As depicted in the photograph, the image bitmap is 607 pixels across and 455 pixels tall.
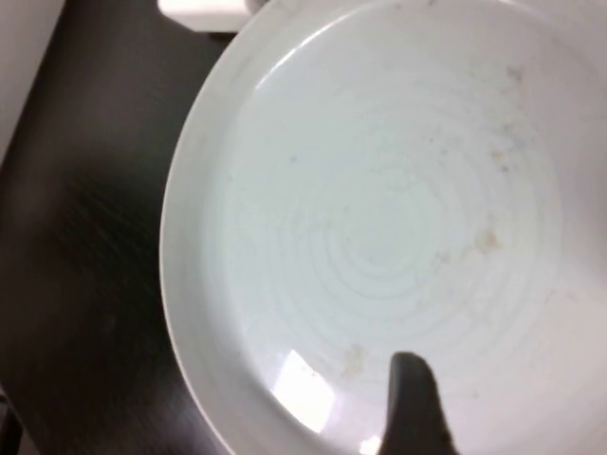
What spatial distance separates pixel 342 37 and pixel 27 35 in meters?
0.236

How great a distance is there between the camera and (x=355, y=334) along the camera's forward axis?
200mm

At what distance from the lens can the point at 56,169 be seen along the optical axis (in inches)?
12.91

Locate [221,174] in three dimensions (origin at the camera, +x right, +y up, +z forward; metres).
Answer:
(-0.033, 0.027, 0.240)

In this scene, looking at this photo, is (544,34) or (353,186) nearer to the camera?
(544,34)

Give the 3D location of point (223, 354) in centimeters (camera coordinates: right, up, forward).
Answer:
(-3.1, -4.5, 23.0)

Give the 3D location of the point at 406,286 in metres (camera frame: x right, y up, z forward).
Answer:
(0.034, -0.015, 0.189)

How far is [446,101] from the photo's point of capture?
18.6cm

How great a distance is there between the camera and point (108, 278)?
0.291m

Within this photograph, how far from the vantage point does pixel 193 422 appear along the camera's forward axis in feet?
0.809

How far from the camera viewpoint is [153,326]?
267mm

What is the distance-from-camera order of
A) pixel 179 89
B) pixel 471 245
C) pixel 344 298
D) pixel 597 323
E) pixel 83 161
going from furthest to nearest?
1. pixel 83 161
2. pixel 179 89
3. pixel 344 298
4. pixel 471 245
5. pixel 597 323

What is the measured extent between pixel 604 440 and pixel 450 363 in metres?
0.045

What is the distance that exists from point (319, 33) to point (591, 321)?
5.35 inches

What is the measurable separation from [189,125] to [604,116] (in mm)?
151

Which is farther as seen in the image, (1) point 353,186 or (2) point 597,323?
(1) point 353,186

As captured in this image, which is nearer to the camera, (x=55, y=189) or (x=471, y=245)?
(x=471, y=245)

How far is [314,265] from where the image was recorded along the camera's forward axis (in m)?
0.212

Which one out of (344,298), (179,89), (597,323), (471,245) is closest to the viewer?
(597,323)

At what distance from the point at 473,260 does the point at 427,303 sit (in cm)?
2.0

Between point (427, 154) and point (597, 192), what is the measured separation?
0.172 ft

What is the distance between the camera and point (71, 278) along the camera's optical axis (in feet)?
1.020

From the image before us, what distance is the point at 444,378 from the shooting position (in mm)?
180
